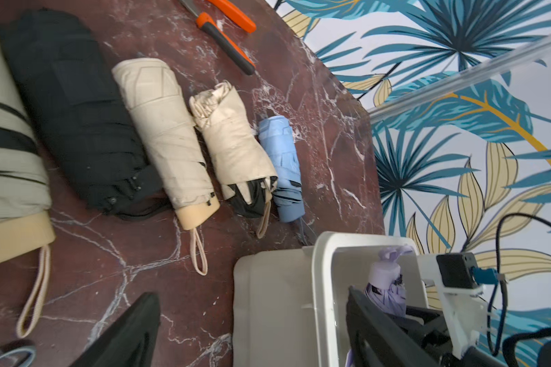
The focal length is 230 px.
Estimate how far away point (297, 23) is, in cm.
57.6
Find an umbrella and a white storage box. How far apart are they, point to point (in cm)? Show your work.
Umbrella: pixel (152, 92), depth ≈ 21.7 cm
White storage box: pixel (291, 284), depth ≈ 20.8 cm
Gap across the image ≈ 21.0 cm
Depth gap = 21.7 − 20.8 = 0.9 cm
Straight-line distance = √(gap across the image² + depth gap²) = √(21.0² + 0.9²) = 21.0 cm
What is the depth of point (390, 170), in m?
0.79
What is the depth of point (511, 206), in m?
0.56
